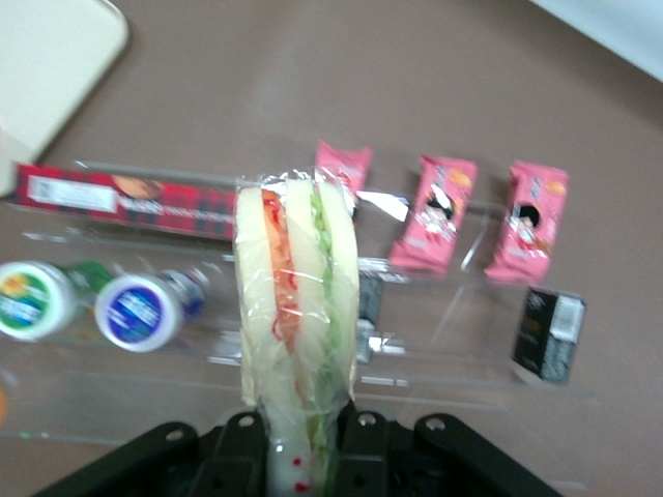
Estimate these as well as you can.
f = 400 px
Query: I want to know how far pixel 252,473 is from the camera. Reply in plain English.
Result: It's roughly 3.3 inches from the lens.
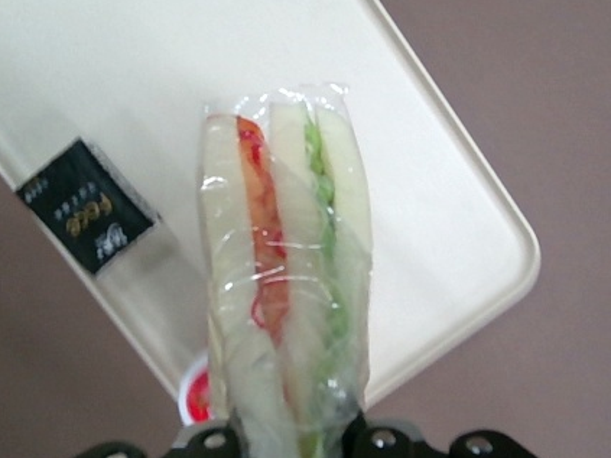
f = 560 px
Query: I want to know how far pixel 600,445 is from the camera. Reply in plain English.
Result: It's roughly 16.1 inches from the lens.
